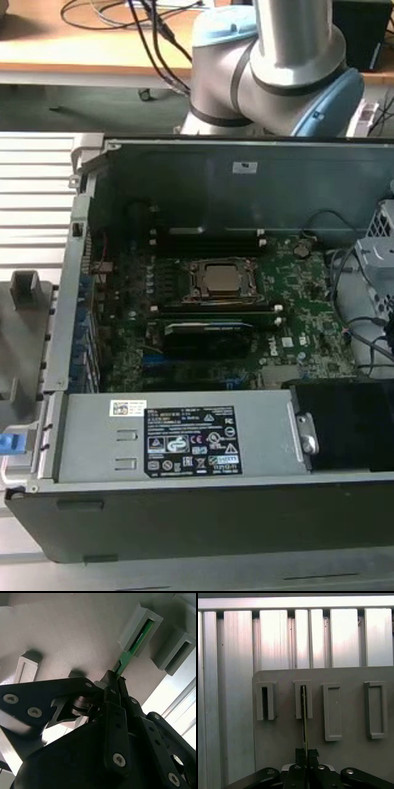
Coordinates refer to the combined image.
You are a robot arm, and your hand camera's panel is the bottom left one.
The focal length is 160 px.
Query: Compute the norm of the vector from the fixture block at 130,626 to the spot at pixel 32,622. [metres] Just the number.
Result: 0.087
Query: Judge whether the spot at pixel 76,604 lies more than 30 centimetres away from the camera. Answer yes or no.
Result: No.
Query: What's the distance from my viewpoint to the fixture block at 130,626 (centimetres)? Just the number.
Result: 13.7
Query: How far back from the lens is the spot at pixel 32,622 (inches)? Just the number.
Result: 5.7
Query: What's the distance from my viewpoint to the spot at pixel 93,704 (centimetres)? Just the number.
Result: 11.4
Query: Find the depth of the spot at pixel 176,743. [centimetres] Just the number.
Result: 10.3
